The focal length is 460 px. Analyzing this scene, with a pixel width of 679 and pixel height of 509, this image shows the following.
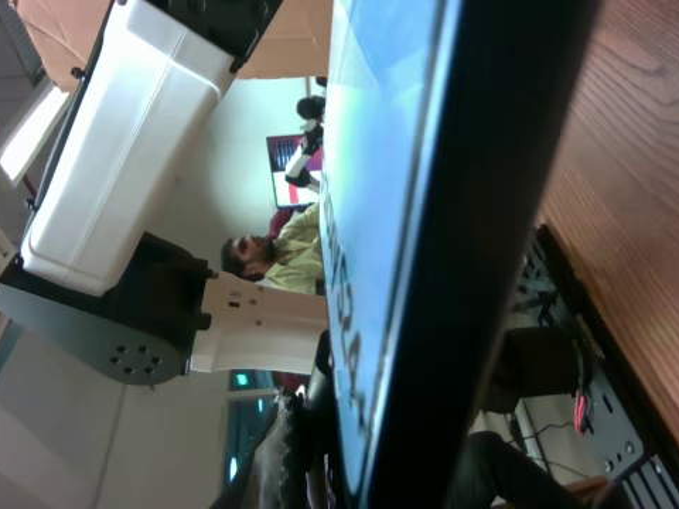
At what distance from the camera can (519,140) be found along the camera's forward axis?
3.4cm

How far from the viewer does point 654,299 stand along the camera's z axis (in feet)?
1.161

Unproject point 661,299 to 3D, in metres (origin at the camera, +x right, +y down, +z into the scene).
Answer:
(0.242, 0.033, 0.347)

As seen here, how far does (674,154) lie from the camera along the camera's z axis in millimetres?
325

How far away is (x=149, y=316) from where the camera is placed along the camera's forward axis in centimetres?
29.2

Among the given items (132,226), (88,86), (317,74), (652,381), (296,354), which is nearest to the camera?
(88,86)

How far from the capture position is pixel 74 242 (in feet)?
0.828

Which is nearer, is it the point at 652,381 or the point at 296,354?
the point at 296,354

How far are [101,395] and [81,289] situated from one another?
414.3 cm

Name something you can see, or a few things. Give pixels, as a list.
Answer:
- phone [385, 198]

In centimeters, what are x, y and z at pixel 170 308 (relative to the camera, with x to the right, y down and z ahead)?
(-11.4, 3.7, 30.6)

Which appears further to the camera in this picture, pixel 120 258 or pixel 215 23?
pixel 120 258

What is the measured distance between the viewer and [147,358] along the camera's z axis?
0.968ft

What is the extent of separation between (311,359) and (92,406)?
405.4 centimetres

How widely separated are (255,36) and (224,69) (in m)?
0.020

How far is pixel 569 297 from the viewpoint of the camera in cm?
44.3

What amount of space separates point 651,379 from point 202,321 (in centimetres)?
34.7

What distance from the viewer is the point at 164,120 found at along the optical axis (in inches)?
8.40
